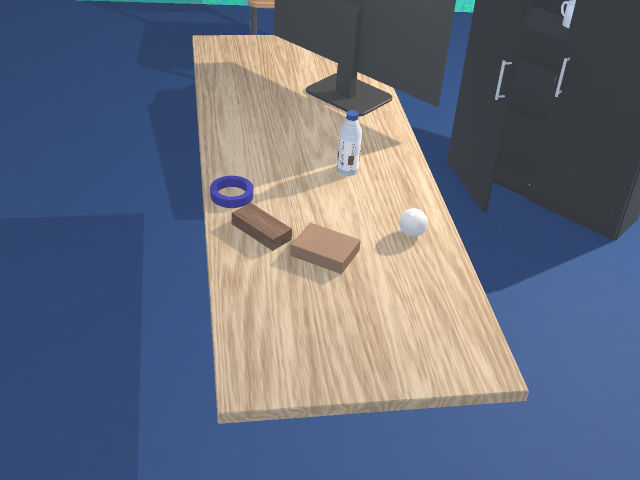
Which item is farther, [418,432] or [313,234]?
[418,432]

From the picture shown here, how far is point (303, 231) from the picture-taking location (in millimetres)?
1950

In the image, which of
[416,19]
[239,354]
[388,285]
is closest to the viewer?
[239,354]

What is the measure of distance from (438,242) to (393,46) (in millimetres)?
643

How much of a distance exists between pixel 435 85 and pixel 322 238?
637 millimetres

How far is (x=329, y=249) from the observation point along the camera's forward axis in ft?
6.25

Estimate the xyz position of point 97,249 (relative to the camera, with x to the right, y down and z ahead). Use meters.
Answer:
(-0.798, 0.034, 3.078)

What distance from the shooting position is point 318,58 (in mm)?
2731

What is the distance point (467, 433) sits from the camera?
2507 millimetres

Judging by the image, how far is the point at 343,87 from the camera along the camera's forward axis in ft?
8.22

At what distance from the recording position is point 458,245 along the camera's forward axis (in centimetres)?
199.7

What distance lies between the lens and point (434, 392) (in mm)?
1629

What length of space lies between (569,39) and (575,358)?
1.13m

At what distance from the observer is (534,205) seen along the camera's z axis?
346.2 centimetres

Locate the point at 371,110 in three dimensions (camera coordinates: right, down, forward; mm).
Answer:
(148, -373, 2471)

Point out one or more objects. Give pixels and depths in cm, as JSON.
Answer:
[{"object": "block", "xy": [261, 226], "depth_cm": 195.6}, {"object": "bottle", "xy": [349, 145], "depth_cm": 214.7}]

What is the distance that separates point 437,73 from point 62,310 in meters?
1.44

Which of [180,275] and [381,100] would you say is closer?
[381,100]
